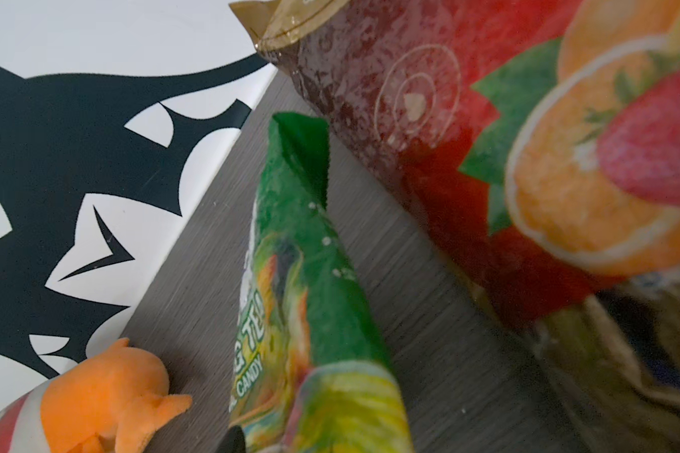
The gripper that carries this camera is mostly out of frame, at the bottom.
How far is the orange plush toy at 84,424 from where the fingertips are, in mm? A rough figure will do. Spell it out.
two hundred thirteen millimetres
